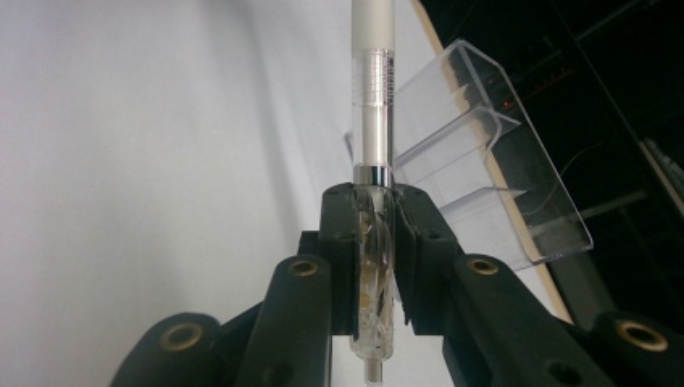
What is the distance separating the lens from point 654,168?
103.3 centimetres

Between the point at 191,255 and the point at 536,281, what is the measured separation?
0.335m

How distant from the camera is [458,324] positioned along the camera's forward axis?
0.225 ft

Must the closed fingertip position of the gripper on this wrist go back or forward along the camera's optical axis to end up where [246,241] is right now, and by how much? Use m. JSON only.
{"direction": "forward", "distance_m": 0.058}

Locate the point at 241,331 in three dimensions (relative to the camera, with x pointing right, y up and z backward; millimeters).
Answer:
(-17, -24, -61)

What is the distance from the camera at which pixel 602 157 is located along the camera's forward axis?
150.7 centimetres

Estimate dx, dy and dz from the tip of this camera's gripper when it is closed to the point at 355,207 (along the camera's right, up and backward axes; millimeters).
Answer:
(-5, 3, 19)

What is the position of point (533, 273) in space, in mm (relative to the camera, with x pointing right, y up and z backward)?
(195, -82, -355)

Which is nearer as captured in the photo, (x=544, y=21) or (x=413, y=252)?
(x=413, y=252)

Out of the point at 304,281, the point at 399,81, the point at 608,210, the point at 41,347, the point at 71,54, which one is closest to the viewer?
the point at 304,281

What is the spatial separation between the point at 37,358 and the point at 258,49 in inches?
8.07

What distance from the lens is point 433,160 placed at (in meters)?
0.204

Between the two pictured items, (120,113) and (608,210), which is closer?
(120,113)

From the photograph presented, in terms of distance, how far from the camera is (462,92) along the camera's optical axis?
19.2cm

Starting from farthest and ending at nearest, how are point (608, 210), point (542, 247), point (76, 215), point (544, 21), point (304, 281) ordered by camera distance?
point (608, 210), point (544, 21), point (542, 247), point (76, 215), point (304, 281)

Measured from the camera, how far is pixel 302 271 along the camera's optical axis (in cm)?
7.0

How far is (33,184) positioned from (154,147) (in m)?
0.047

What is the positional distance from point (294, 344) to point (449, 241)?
40 mm

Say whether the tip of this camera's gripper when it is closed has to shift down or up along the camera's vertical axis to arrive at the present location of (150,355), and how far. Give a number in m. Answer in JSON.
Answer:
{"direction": "down", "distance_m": 0.018}

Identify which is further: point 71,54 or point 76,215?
point 71,54

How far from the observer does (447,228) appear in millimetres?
81

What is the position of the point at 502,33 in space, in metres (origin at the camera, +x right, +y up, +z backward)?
(0.593, 0.589, -1.282)

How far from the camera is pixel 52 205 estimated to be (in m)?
0.127

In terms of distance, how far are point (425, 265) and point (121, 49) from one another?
184 millimetres

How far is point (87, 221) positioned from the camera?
5.19 inches

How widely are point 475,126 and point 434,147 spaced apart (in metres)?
0.026

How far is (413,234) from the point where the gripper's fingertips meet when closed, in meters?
0.034
